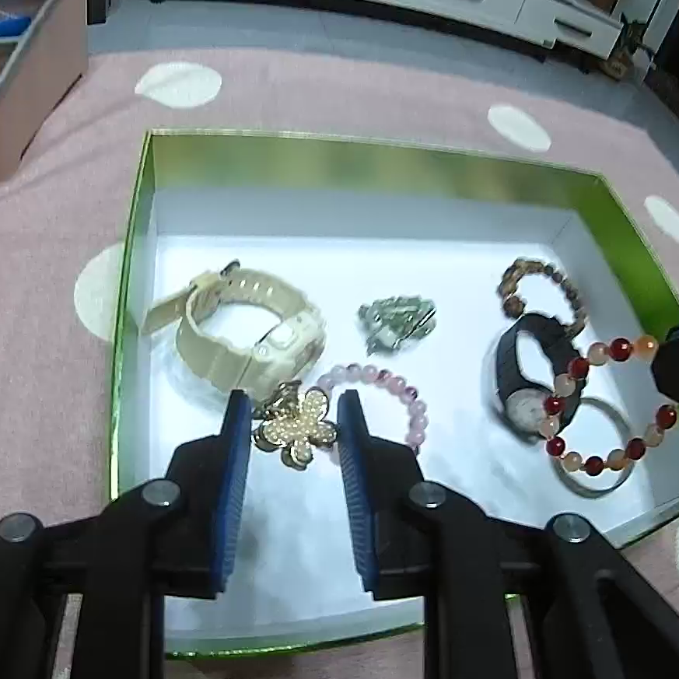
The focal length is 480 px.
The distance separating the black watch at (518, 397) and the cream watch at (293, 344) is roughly 12 cm.
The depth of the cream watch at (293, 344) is 19 cm.
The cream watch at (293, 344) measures 6 cm across.
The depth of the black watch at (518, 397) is 21 cm.
